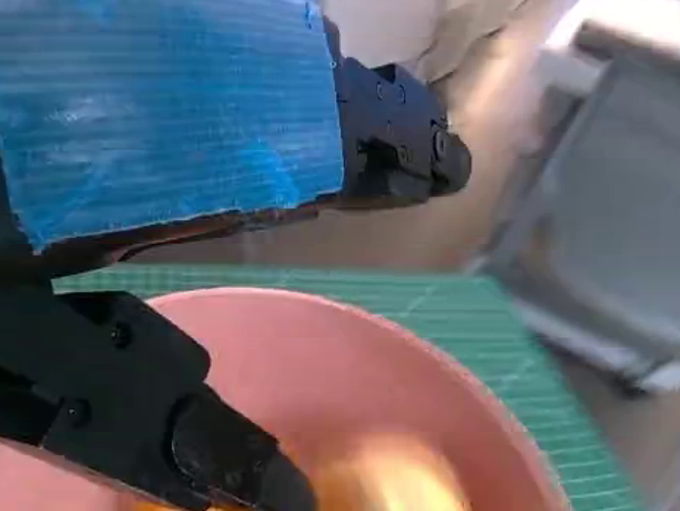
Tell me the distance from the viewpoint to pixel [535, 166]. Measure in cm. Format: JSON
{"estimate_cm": 96}

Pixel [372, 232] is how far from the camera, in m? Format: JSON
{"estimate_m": 1.53}

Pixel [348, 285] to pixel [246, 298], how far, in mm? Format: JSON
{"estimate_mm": 182}

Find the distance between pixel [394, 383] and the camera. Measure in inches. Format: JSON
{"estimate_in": 10}

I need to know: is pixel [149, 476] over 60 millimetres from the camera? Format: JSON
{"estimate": true}

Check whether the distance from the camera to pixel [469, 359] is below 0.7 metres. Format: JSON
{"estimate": true}

